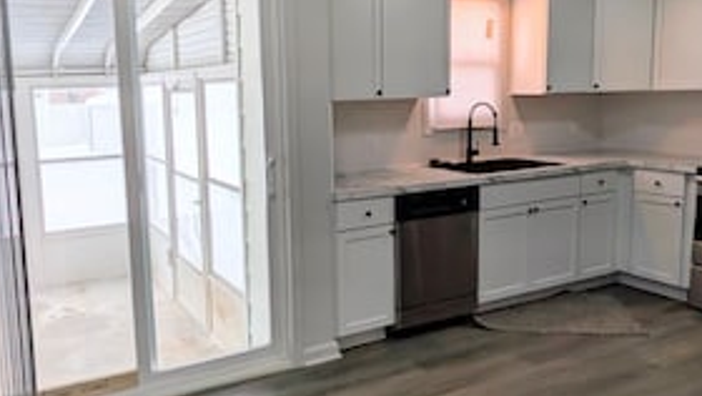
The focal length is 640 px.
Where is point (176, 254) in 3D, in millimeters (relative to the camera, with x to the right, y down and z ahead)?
(-1039, 326, 3688)

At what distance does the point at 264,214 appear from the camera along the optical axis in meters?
3.27

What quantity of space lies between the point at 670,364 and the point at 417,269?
4.54 ft

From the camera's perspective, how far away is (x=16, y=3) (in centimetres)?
383

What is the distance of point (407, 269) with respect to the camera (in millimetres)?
3851

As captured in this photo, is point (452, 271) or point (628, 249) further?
point (628, 249)

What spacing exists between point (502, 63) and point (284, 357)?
9.16 feet

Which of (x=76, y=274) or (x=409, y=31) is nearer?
(x=409, y=31)

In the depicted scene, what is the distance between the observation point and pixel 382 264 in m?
3.74

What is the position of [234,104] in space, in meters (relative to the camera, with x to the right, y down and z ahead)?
(-0.62, -0.49, 3.26)

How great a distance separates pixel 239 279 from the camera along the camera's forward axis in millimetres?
3502

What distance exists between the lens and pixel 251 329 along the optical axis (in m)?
3.46

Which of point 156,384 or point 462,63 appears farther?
point 462,63

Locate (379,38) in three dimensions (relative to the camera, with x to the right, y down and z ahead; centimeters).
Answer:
(15, -94, 375)

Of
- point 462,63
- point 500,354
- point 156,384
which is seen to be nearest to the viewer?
point 156,384

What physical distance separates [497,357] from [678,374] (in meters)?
0.87

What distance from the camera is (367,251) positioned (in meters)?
3.67

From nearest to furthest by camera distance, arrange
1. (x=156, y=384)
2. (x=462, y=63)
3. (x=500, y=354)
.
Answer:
1. (x=156, y=384)
2. (x=500, y=354)
3. (x=462, y=63)

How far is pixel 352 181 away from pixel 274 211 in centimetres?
76

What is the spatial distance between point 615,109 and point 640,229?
1172 millimetres

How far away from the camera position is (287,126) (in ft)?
10.6

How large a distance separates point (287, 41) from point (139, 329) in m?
1.57

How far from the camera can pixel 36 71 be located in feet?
14.8
